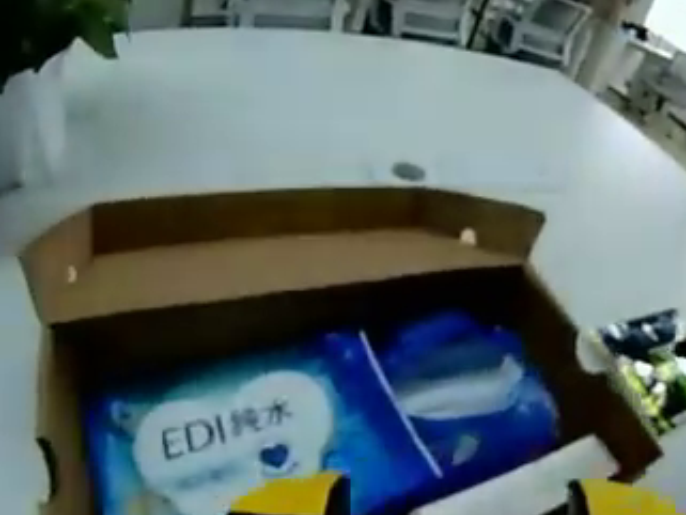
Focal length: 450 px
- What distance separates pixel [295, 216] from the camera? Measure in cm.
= 38.5
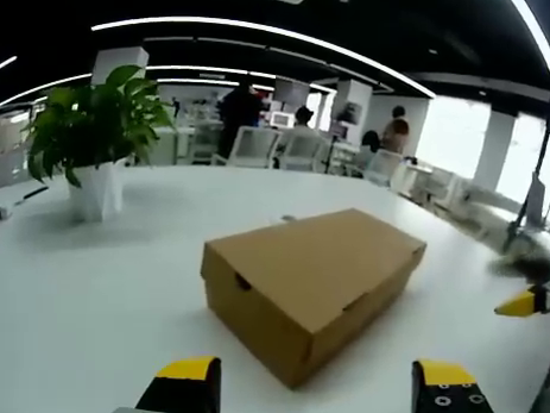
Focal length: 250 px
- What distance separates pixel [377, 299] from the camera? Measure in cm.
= 25.1
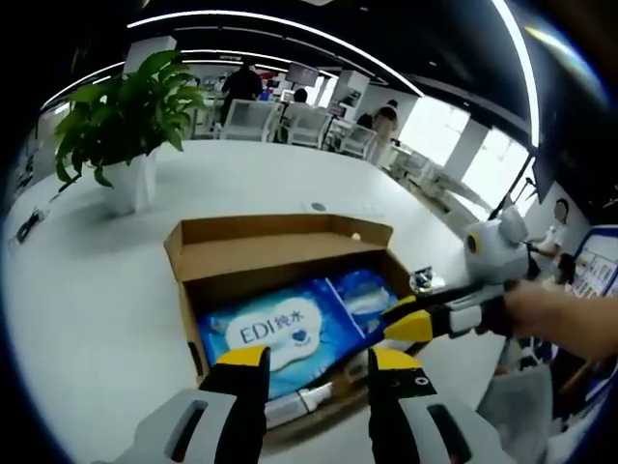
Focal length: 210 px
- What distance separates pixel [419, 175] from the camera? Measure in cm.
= 397.9
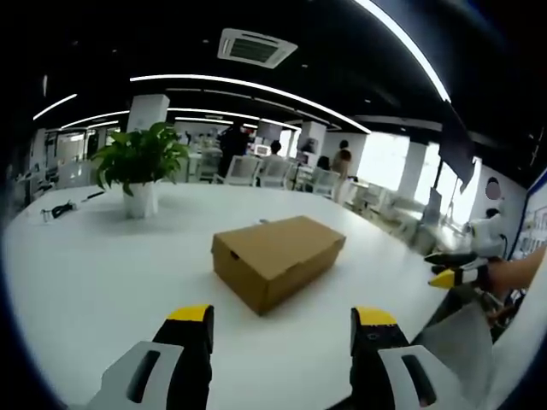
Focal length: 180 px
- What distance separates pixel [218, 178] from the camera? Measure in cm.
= 224.0
